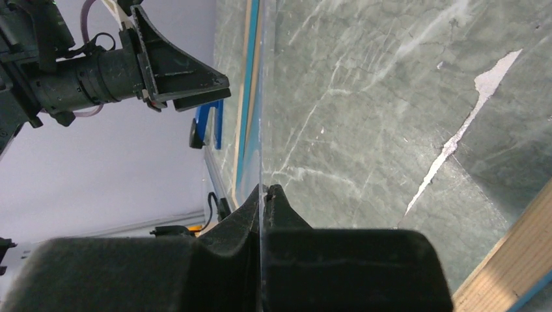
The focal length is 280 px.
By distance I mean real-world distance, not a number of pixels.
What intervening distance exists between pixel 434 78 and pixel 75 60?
352mm

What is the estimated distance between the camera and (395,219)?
0.18 metres

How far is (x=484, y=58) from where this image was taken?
12.4 cm

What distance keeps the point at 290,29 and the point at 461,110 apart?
7.54 inches

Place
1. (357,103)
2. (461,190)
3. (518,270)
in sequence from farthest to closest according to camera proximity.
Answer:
(357,103), (461,190), (518,270)

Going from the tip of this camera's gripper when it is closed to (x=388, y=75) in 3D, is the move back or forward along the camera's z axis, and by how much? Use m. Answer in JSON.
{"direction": "forward", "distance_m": 0.025}

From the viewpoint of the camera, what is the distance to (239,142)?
47.4 centimetres

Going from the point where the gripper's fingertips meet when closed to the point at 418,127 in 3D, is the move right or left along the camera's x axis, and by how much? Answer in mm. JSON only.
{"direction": "right", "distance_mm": 83}

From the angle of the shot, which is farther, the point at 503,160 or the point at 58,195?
the point at 58,195

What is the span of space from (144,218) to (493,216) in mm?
866

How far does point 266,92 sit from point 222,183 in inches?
13.08

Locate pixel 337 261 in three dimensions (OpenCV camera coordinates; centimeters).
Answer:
(0.6, 1.2, 3.1)

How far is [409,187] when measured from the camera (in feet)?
0.56

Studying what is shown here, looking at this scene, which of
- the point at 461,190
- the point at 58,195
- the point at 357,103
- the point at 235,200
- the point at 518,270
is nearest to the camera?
the point at 518,270

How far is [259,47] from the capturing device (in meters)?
0.34

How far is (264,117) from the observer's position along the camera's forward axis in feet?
1.14

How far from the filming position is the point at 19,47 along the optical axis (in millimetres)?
282

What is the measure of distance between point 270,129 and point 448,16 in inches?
9.05

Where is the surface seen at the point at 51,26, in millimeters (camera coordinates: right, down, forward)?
(-237, -132, 288)

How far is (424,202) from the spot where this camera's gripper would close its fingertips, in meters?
0.09

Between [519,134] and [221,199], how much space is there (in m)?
0.55

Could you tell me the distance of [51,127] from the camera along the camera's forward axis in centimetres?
56.8

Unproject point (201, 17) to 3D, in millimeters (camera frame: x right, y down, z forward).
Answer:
(-154, -264, 541)

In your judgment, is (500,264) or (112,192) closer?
(500,264)

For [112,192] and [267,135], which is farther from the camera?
[112,192]

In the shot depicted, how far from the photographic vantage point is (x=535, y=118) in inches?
4.35

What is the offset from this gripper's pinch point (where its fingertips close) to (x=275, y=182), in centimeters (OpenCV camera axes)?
(-0.2, 1.6, 20.2)
